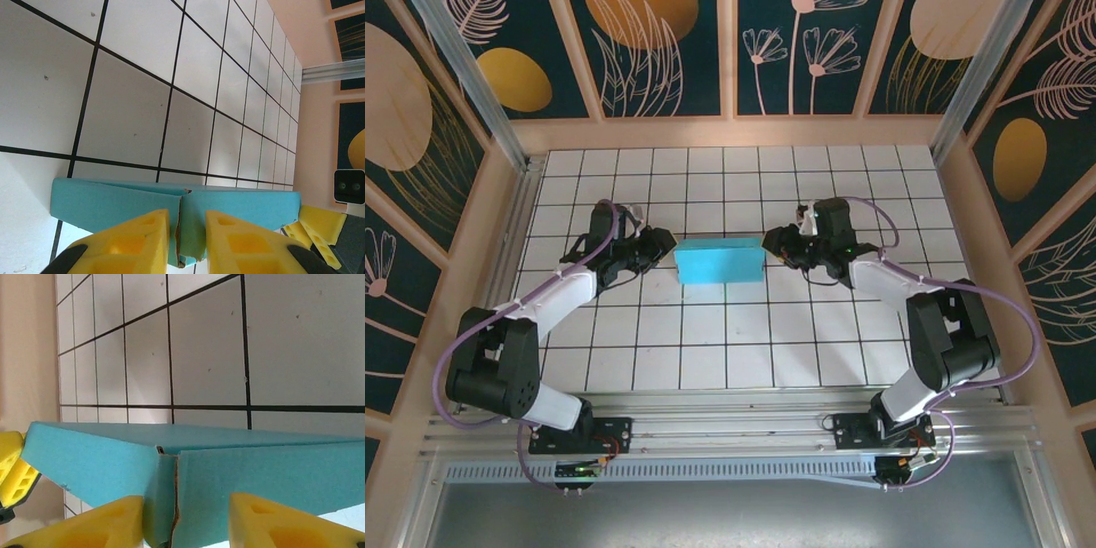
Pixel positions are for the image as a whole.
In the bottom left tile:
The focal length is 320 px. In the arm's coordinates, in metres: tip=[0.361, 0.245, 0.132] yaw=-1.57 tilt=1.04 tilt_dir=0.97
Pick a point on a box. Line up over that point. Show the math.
Box: pixel (271, 478)
Where the gripper would land: (189, 510)
Error right in the image ≈ 0.000 m
Error up in the image ≈ 0.004 m
Image right, in the arm's axes = (cos(yaw), sin(yaw)) = (cos(-1.57), sin(-1.57)) = (0.001, -1.000)
Image up, in the arm's axes = (-sin(yaw), cos(yaw)) = (1.000, 0.001)
Move = error right * image right + error up * image up = 0.000 * (0.001, -1.000) + 0.004 * (1.000, 0.001) = (0.004, 0.000) m
Target = tip + move = (0.361, 0.245) + (0.004, 0.000) = (0.365, 0.245) m
Distance to move = sqrt(0.004^2 + 0.000^2) = 0.004 m
Lined up before moving (within 0.02 m)? 0.004 < 0.02, so yes
